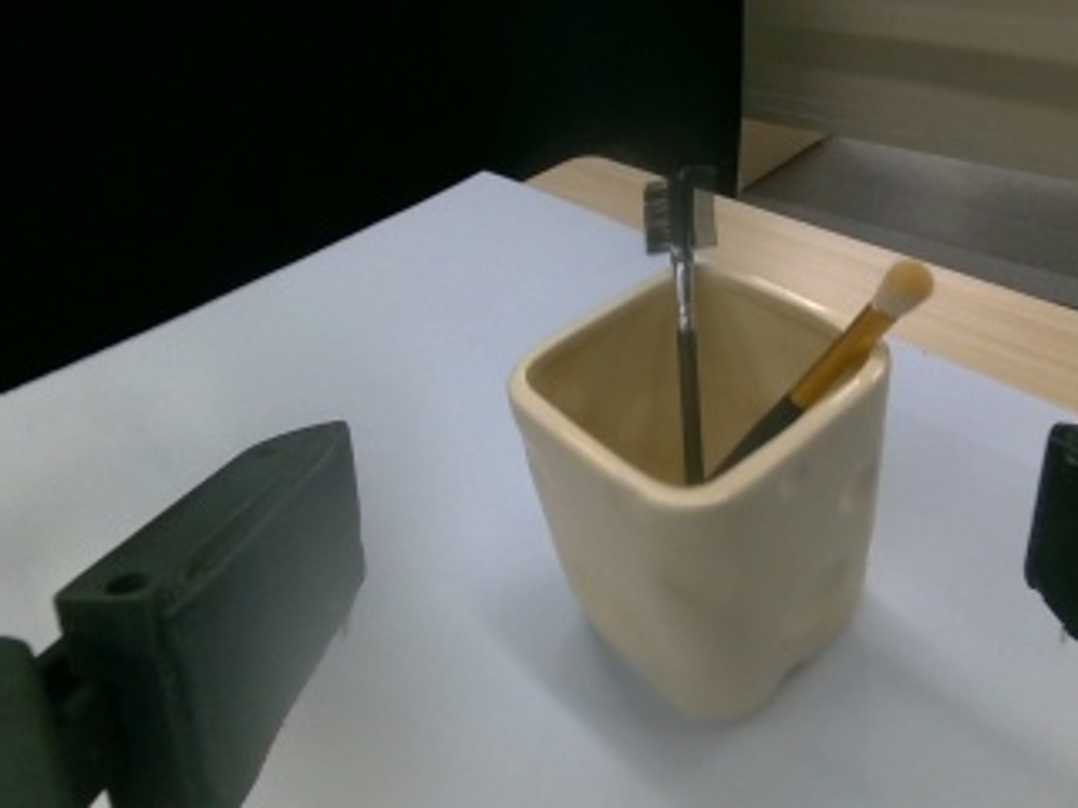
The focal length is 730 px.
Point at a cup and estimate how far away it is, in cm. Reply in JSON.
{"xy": [709, 520], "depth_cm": 15.9}
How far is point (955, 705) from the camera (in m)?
0.224
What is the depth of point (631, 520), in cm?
17.0
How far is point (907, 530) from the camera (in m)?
0.275
